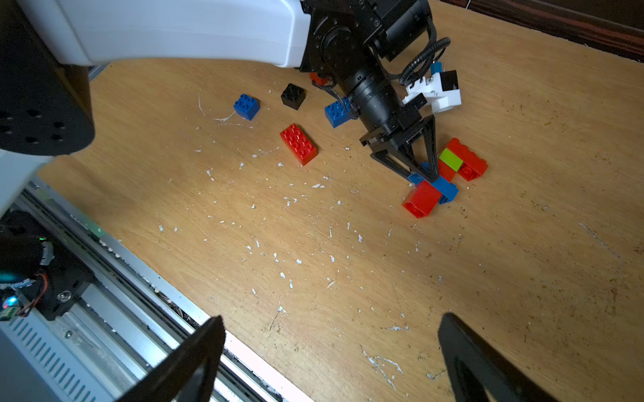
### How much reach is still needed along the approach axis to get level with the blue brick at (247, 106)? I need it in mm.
360 millimeters

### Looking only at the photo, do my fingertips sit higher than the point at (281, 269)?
no

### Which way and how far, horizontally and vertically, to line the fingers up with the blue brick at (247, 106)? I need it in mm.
left: 143 millimeters; up: 47 millimeters

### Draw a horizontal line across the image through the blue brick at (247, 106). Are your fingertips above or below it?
below

